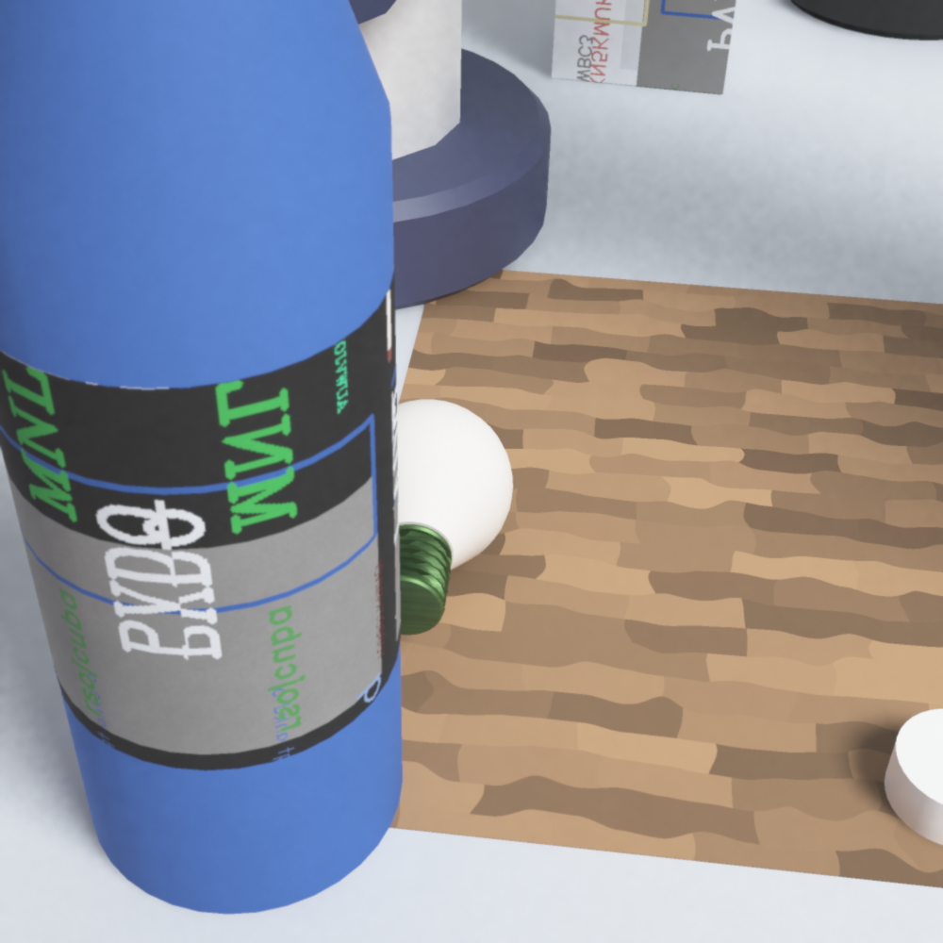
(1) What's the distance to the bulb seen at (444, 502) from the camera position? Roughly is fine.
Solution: 11 inches
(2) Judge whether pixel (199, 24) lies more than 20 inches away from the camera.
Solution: No
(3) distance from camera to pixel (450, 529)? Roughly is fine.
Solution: 11 inches
